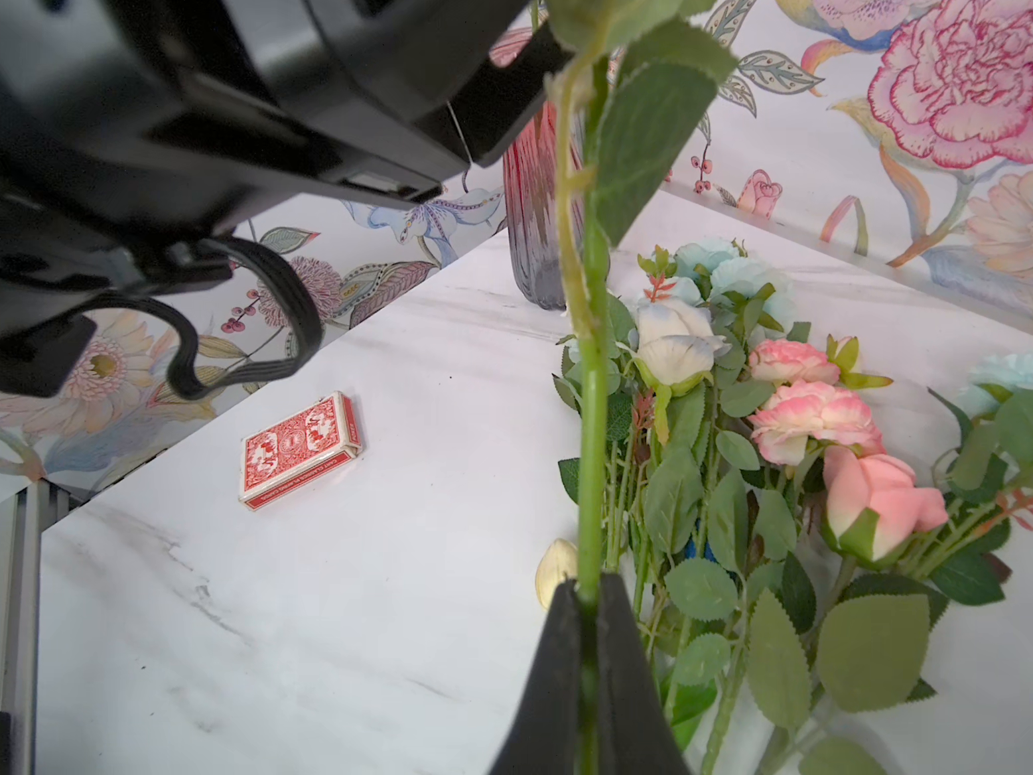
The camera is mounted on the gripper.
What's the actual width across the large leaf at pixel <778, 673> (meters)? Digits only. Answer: 0.03
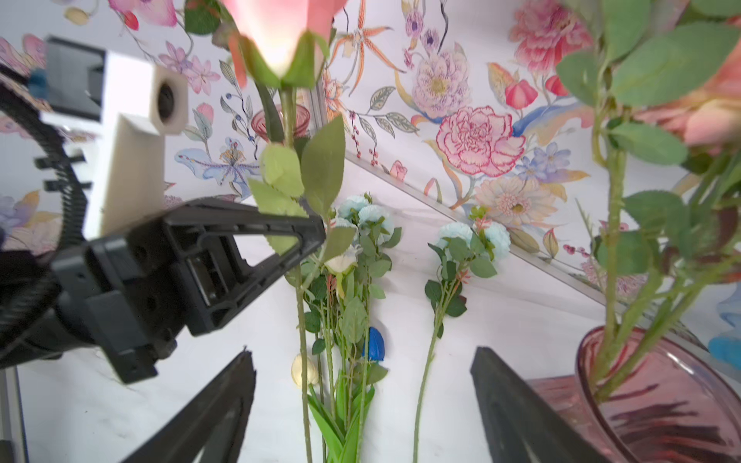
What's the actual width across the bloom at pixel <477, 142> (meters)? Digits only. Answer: 0.13
